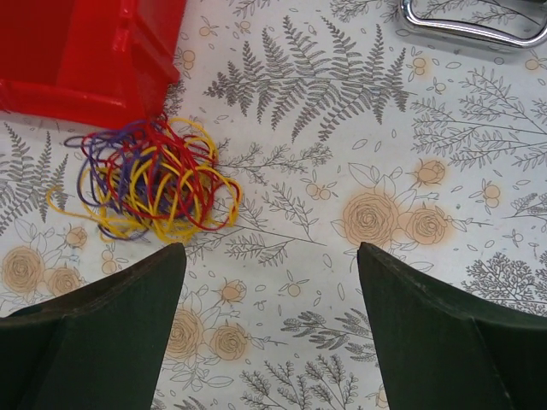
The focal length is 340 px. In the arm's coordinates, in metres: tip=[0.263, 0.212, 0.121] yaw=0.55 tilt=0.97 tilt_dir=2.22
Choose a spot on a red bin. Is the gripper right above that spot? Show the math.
Red bin: at (90, 61)
Where the gripper would land: (292, 246)
Error right in the picture ≈ -0.171 m
Error up in the picture ≈ 0.155 m
Picture right, in the arm's axes = (cos(yaw), sin(yaw)) = (cos(0.55), sin(0.55)) = (0.853, 0.523)
Picture up, in the arm's axes = (-sin(yaw), cos(yaw)) = (-0.523, 0.853)
Move = error right × picture right + error up × picture up = -0.171 × (0.853, 0.523) + 0.155 × (-0.523, 0.853) = (-0.227, 0.043) m
New position = tip + move = (0.263, 0.212) + (-0.227, 0.043) = (0.036, 0.255) m
Length of the move = √((-0.227)² + 0.043²) = 0.231 m
Lined up (within 0.02 m)? 0.231 ≥ 0.02, so no
